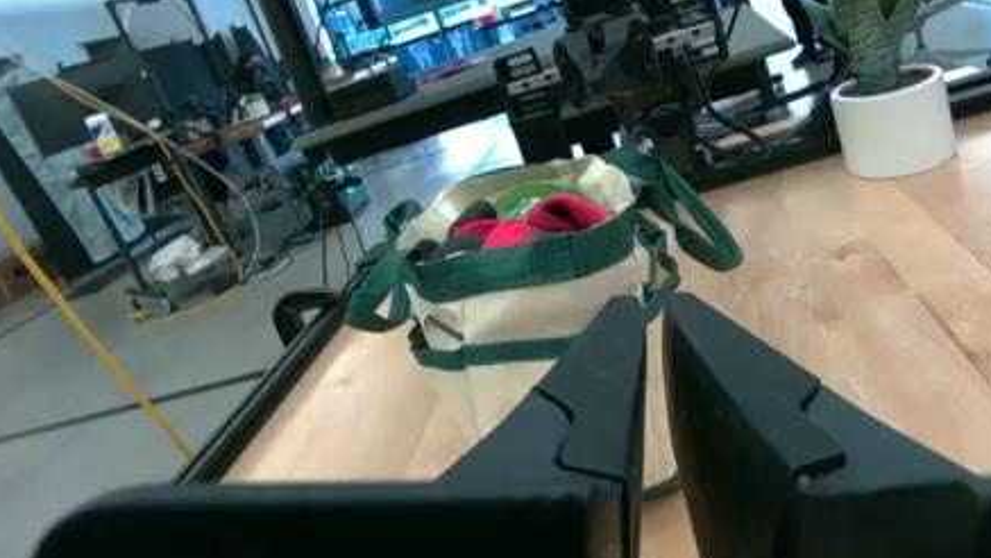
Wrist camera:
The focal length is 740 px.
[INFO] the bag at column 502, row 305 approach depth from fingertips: 18.7 centimetres
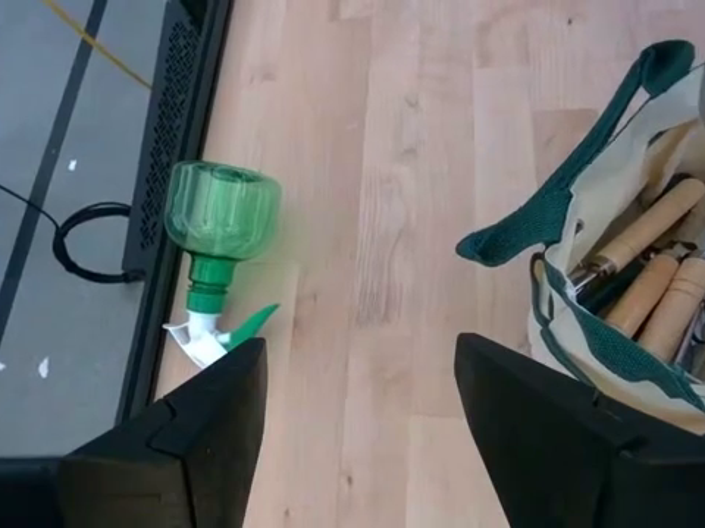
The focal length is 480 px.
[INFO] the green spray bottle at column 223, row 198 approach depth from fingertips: 24.8 centimetres
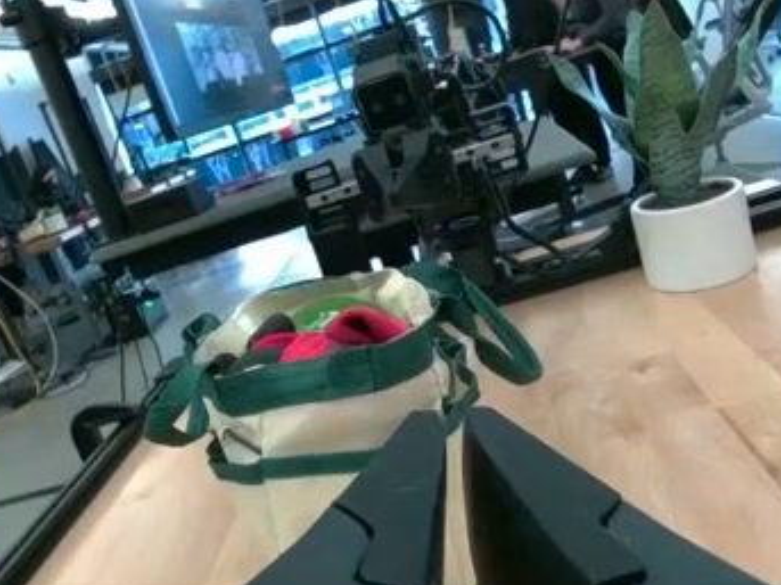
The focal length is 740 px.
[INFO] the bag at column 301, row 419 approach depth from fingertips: 18.7 centimetres
